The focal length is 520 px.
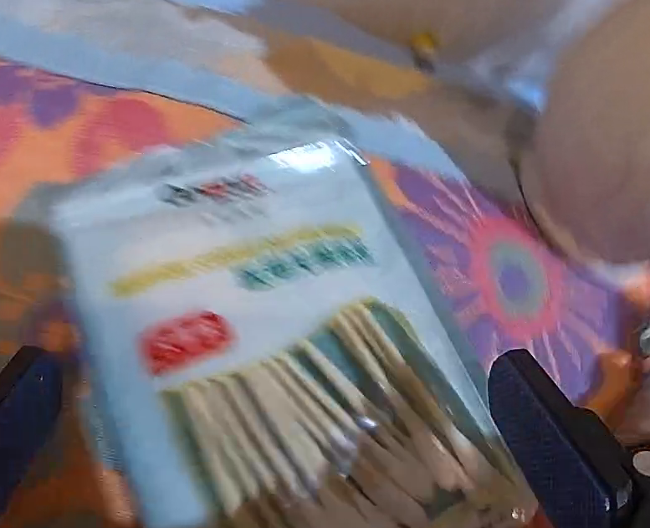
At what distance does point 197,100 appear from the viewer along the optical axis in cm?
15.5

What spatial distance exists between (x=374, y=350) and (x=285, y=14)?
0.157m

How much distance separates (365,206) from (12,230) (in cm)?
9.8

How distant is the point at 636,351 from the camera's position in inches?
6.37

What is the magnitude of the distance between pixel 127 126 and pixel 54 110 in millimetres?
25

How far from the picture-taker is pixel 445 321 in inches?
5.33

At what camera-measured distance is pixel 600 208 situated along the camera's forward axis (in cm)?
16.1

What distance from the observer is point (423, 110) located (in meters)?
0.193

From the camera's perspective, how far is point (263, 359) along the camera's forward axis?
116 mm

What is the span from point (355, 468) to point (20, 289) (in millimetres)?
90

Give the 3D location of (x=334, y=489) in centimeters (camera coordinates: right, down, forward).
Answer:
(0.3, 5.0, 10.6)

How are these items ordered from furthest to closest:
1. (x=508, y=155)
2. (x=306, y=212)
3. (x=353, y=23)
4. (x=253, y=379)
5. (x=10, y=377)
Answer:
(x=353, y=23), (x=508, y=155), (x=306, y=212), (x=253, y=379), (x=10, y=377)

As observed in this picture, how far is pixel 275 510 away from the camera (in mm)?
101

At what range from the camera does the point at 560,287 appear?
0.164 m

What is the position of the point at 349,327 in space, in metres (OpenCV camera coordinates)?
(0.006, 0.015, 0.125)

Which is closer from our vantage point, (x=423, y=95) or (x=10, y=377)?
(x=10, y=377)

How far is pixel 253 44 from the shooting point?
0.184m

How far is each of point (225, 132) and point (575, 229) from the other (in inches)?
5.10

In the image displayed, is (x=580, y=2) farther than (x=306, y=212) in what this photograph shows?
Yes

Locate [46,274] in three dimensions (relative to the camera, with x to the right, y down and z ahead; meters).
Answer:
(-0.069, 0.004, 0.114)

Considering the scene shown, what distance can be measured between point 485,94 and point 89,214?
0.579 ft

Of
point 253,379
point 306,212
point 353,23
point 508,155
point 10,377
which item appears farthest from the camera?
point 353,23

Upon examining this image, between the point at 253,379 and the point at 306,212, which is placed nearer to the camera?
the point at 253,379
